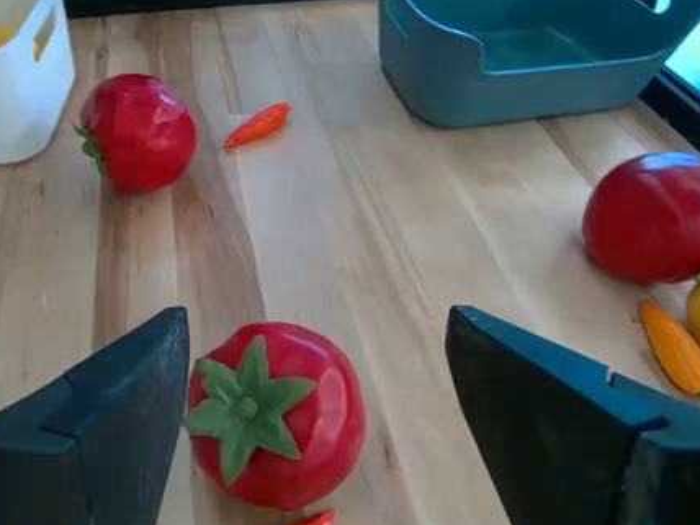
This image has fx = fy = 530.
- the round red tomato at pixel (277,409) offset from gripper (L/R): Left by 11 millimeters.
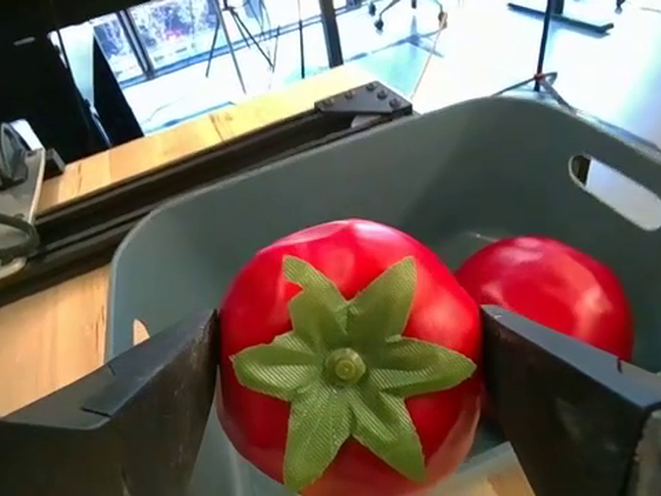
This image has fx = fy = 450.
- the tomato at pixel (344,365) offset from gripper (L/R): Left by 4 millimeters.
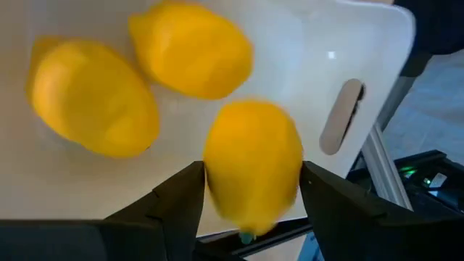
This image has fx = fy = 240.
- the white shallow plastic tray at pixel (348,43) offset from gripper (L/R): Right by 61 millimeters.
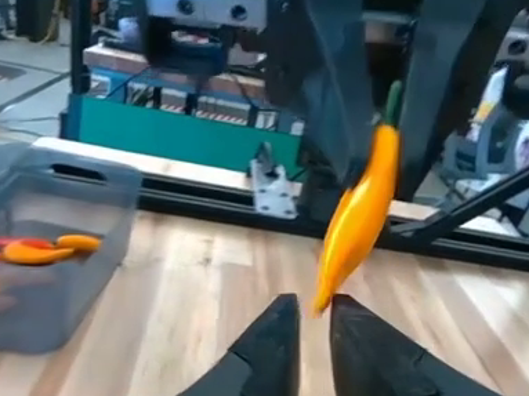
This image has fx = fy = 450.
- the translucent grey basket at pixel (40,286) offset from gripper (L/R): Left by 171 millimeters.
